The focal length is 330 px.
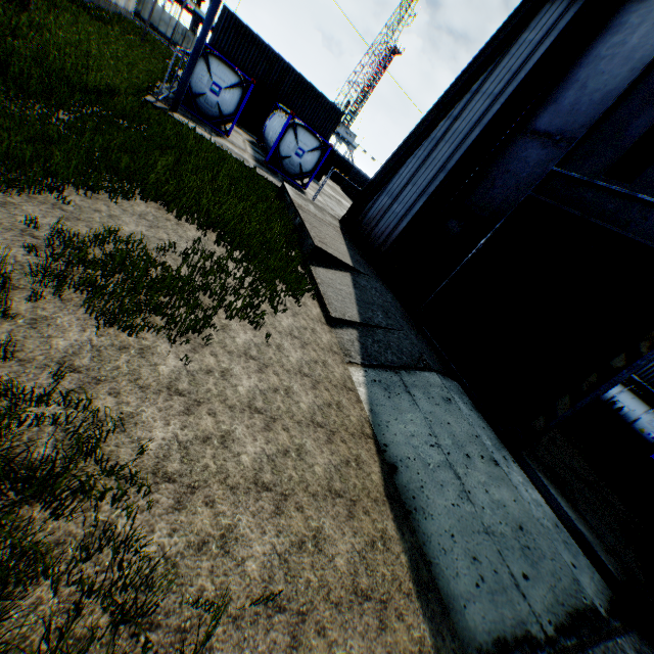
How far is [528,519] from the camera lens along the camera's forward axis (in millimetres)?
5020

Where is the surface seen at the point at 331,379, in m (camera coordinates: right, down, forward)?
(0.08, 0.95, 5.88)

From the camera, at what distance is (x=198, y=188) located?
855 centimetres

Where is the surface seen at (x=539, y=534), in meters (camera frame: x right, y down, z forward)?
(3.15, 3.09, 4.86)

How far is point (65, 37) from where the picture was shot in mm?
11062

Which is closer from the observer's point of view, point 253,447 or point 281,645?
point 281,645

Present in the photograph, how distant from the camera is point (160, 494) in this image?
9.20ft

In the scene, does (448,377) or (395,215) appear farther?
(395,215)

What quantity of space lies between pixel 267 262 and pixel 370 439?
4.80 meters

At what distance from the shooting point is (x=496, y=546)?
4492mm

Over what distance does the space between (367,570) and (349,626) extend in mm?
579

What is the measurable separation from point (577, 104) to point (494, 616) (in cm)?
1173

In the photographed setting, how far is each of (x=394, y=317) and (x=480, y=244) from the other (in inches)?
120

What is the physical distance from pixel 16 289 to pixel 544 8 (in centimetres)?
1572

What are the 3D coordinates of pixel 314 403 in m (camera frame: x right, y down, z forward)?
(-0.20, 1.18, 5.05)

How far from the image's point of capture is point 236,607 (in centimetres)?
253

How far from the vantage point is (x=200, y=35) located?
42.4ft

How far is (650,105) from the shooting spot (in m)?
6.82

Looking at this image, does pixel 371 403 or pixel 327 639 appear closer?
pixel 327 639

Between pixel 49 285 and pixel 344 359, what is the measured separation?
190 inches

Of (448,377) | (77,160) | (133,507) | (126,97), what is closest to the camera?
(133,507)

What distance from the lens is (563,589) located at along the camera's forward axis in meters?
4.30

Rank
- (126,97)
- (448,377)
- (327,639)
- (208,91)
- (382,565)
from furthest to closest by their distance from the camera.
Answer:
(208,91), (126,97), (448,377), (382,565), (327,639)
